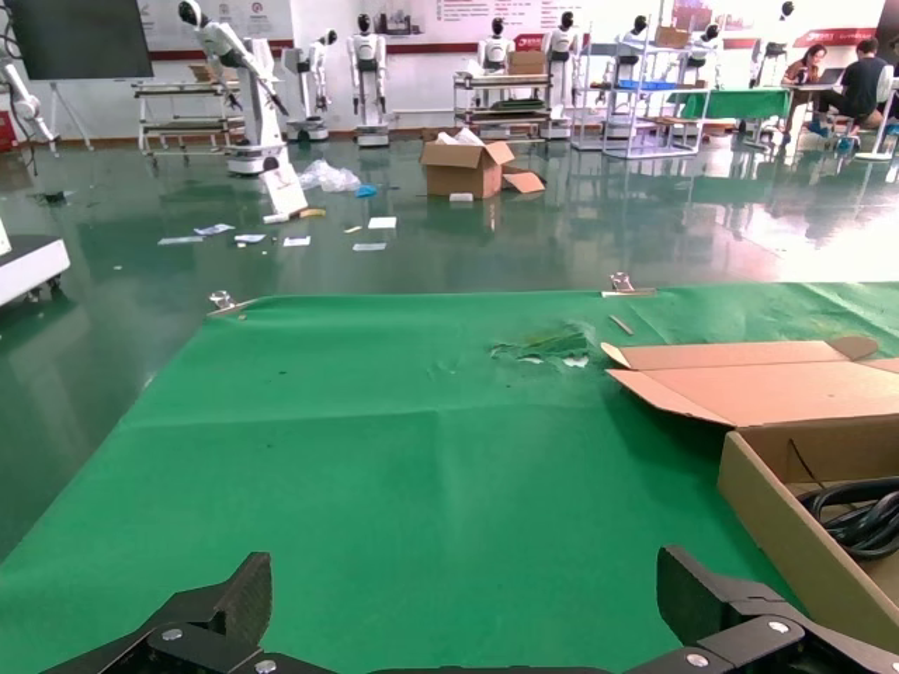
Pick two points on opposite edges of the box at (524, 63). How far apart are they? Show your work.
Actual span ~ 32.4 cm
Edge pixels: (509, 63), (545, 63)
Span in pixels = 545 - 509 = 36 px
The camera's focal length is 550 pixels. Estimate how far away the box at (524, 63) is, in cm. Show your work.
Distance from the camera = focal length * actual span / span in pixels = 550 * 32.4 / 36 = 495.0 cm
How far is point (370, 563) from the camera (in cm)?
37.1
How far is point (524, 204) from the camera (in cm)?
382.4
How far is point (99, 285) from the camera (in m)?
2.66
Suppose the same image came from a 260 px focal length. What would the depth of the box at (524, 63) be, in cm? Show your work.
Distance from the camera = focal length * actual span / span in pixels = 260 * 32.4 / 36 = 234.0 cm
